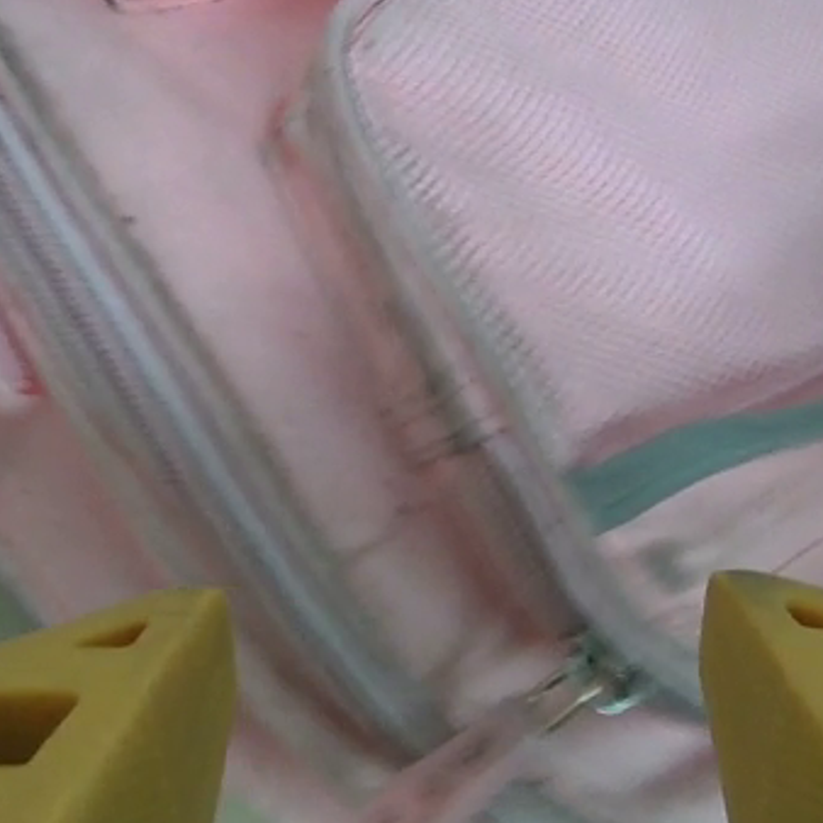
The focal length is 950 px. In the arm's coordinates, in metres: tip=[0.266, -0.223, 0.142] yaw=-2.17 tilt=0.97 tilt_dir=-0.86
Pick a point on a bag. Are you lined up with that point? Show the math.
Bag: at (468, 295)
Going straight down, the gripper lands at: (340, 656)
Error right in the image ≈ 0.012 m
Error up in the image ≈ 0.050 m
Image right, in the arm's axes = (cos(yaw), sin(yaw)) = (cos(-2.17), sin(-2.17)) = (-0.564, -0.826)
Image up, in the arm's axes = (-sin(yaw), cos(yaw)) = (0.826, -0.564)
Move = error right * image right + error up * image up = 0.012 * (-0.564, -0.826) + 0.050 * (0.826, -0.564) = (0.035, -0.038) m
Goal = tip + move = (0.266, -0.223) + (0.035, -0.038) = (0.301, -0.261) m
Distance to move = sqrt(0.035^2 + (-0.038)^2) = 0.052 m
Lined up (within 0.02 m)? 0.052 >= 0.02, so no
